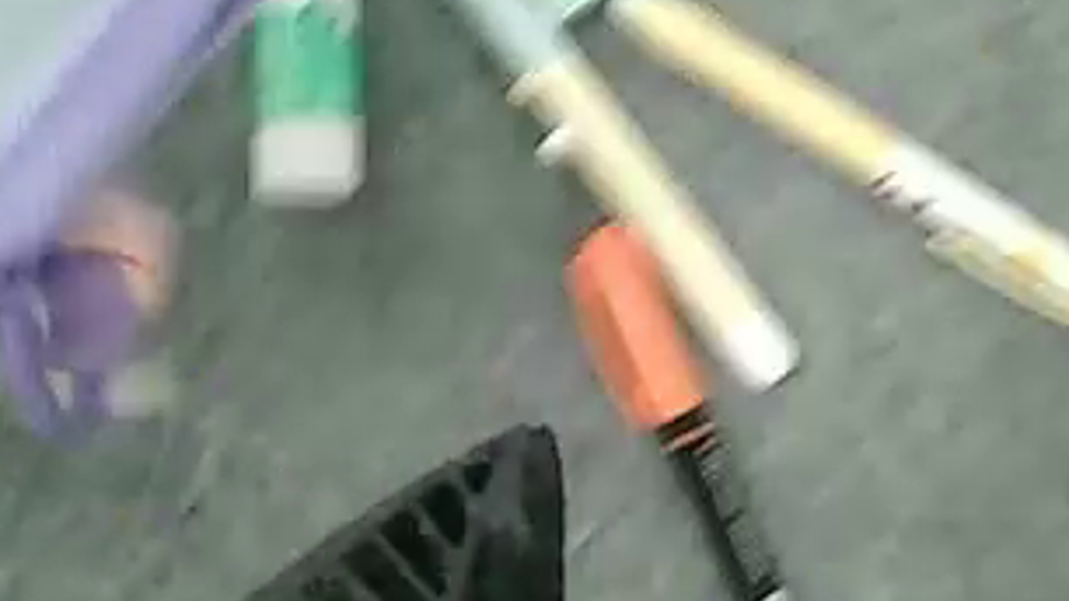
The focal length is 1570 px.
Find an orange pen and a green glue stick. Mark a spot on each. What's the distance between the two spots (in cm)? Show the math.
Orange pen: at (738, 546), depth ≈ 32.2 cm
Green glue stick: at (309, 71), depth ≈ 30.4 cm
Gap across the image ≈ 12.7 cm
Depth gap = 32.2 - 30.4 = 1.8 cm
Straight-line distance = √(gap across the image² + depth gap²) = √(12.7² + 1.8²) = 12.8 cm
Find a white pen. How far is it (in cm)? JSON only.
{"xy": [609, 176], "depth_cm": 32.2}
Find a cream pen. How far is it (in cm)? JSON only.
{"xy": [903, 176], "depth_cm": 33.9}
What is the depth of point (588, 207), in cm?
32.9
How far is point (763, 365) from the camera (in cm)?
32.9
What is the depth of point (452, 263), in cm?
32.1
